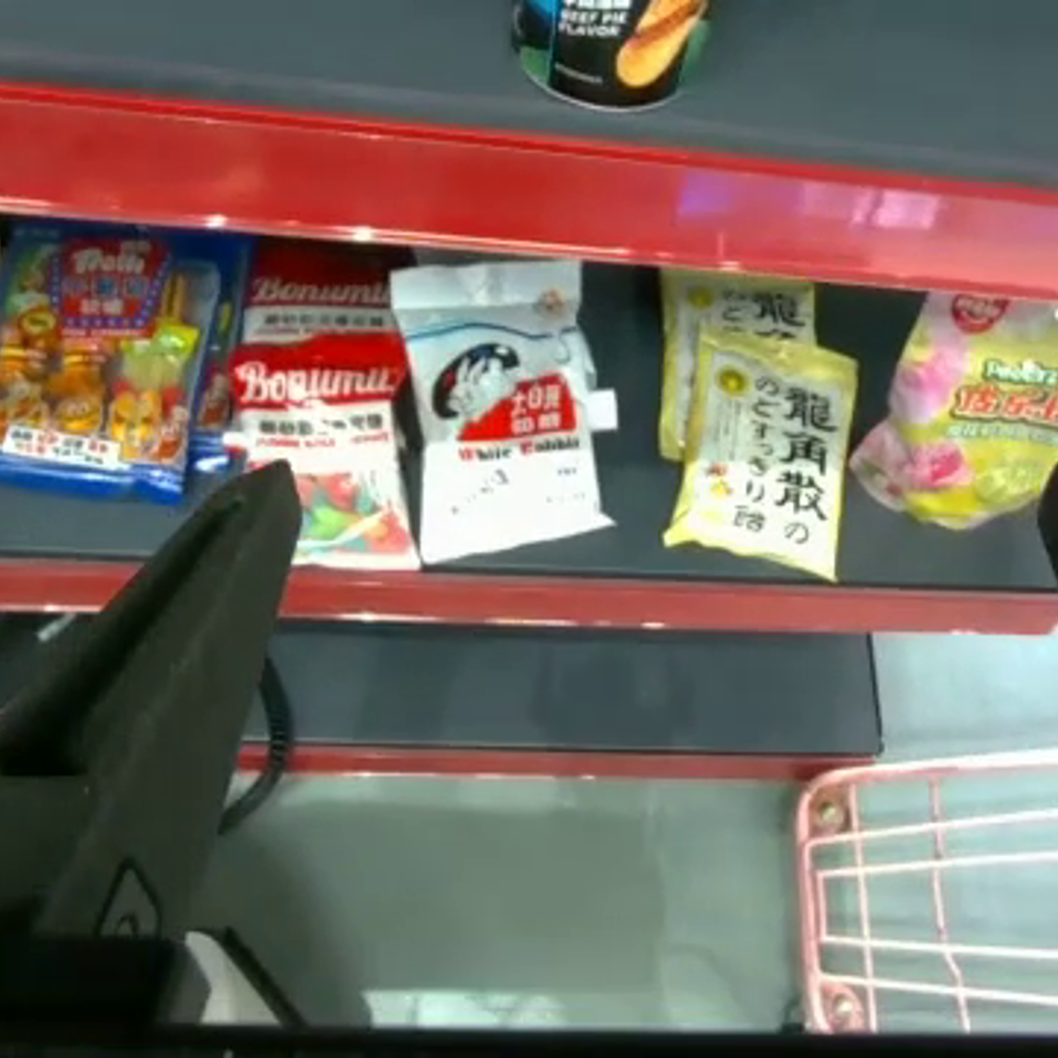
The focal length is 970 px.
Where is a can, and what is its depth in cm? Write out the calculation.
Location: (603, 48)
Edge pixels: (518, 54), (697, 54)
Apparent size = 697 - 518 = 179 px
Real size ≈ 5.8 cm
Distance from the camera = focal length · real size / apparent size = 970 · 5.8 / 179 = 31.4 cm
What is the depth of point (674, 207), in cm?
33.2
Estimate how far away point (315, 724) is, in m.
1.020
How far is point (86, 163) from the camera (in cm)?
30.9
